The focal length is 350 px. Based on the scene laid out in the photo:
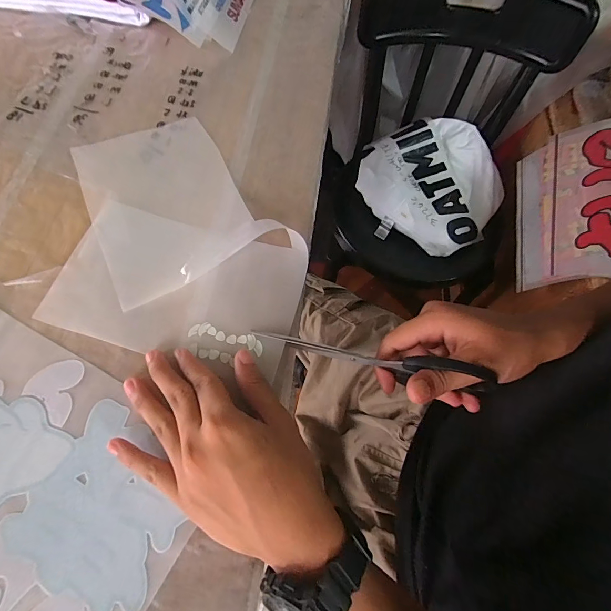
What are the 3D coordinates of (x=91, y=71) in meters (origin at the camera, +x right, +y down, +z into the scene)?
(-0.245, -0.267, 0.402)

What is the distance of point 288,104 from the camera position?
388mm

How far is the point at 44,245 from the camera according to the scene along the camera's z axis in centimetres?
31.3

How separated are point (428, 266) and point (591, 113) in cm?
43.7

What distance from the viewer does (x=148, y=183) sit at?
0.344 m

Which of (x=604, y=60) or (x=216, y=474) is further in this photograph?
(x=604, y=60)

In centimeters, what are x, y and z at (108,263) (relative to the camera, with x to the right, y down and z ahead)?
(-17.3, -3.7, 30.7)

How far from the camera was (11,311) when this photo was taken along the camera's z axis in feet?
0.938

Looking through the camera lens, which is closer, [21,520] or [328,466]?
[21,520]

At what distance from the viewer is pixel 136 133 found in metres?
0.370

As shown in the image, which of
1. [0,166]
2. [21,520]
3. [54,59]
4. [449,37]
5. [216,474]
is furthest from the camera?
[449,37]

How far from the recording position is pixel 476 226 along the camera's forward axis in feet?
2.480

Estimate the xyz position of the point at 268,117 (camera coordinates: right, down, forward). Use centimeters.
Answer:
(-4.0, -20.5, 38.3)

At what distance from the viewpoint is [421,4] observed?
622 millimetres

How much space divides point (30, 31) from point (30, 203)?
0.867 ft

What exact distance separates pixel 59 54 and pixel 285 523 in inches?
21.39

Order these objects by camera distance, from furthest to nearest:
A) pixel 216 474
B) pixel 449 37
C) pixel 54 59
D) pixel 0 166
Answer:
pixel 449 37
pixel 54 59
pixel 0 166
pixel 216 474

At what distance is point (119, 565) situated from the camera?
0.740 ft

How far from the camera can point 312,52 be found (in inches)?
16.82

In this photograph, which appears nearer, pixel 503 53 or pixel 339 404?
pixel 339 404

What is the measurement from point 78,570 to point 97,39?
0.533 metres

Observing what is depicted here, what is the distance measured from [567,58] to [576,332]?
2.155 ft

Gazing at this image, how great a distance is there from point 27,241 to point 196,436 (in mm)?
247
